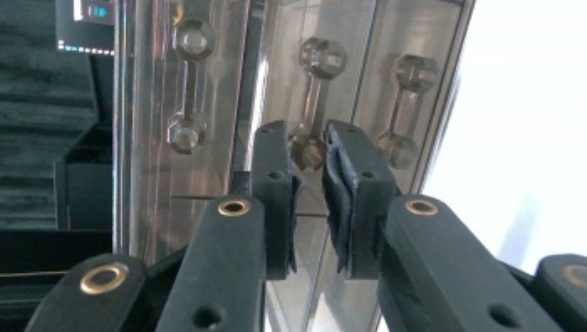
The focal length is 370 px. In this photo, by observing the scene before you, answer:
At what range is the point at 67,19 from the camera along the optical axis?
51.21 inches

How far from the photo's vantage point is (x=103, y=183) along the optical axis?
1.24 metres

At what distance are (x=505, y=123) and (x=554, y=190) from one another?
2.4 cm

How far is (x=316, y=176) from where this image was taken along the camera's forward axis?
0.11 metres

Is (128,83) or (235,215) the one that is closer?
(235,215)

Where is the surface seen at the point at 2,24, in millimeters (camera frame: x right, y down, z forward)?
(-1263, -615, 1517)

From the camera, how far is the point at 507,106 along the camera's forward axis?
0.350ft

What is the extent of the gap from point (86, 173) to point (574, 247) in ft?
4.46

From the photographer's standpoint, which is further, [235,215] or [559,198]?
[559,198]

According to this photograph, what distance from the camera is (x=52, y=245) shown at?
1.13m

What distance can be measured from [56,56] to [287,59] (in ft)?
6.24

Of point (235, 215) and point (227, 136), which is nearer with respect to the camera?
point (235, 215)

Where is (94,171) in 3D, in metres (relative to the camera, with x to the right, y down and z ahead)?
(-0.682, 0.020, 1.218)

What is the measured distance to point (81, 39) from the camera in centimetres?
132.9

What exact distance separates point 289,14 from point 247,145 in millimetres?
37

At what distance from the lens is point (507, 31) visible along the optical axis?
10.8cm

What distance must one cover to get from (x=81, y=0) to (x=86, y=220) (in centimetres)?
80.1

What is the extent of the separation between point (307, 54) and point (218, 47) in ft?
0.08

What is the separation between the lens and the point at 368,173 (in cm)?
8.3

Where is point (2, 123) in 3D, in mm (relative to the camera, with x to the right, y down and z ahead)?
(-1356, -199, 1631)

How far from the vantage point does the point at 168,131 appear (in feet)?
0.34
